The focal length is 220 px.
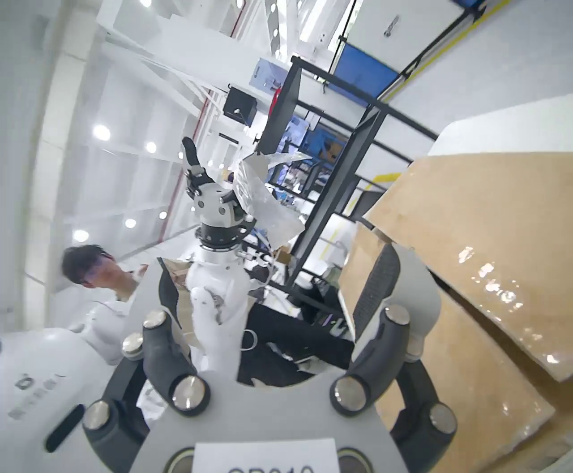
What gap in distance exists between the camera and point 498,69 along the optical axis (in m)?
1.134

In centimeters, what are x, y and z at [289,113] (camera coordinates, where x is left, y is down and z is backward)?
(-4.8, -54.6, -93.7)

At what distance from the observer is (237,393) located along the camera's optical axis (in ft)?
0.218

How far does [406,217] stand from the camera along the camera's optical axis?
0.267 metres

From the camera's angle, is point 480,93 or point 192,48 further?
point 192,48

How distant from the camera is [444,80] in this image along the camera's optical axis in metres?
1.725

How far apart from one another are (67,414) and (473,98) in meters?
2.173

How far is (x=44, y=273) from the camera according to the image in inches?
135.01

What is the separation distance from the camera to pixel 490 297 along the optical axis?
5.28 inches

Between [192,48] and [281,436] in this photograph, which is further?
[192,48]

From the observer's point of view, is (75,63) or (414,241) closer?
(414,241)

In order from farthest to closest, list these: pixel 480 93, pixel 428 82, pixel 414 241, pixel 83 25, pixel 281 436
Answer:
pixel 83 25 > pixel 428 82 > pixel 480 93 > pixel 414 241 > pixel 281 436

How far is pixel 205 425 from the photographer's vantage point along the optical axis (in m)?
0.063

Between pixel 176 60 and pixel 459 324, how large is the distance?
4.920m

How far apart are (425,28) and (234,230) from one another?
303.6 centimetres

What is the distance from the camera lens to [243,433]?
0.203ft

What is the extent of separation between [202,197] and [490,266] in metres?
0.332

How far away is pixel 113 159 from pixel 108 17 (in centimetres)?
224.5

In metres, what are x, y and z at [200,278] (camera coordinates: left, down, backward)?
(0.137, 0.072, -0.382)

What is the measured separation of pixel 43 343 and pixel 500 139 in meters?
0.878

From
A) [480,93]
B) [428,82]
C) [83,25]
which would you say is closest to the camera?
[480,93]

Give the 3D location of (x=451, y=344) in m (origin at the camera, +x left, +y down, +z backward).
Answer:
(-0.129, 0.078, -0.154)

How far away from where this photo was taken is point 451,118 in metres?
1.428
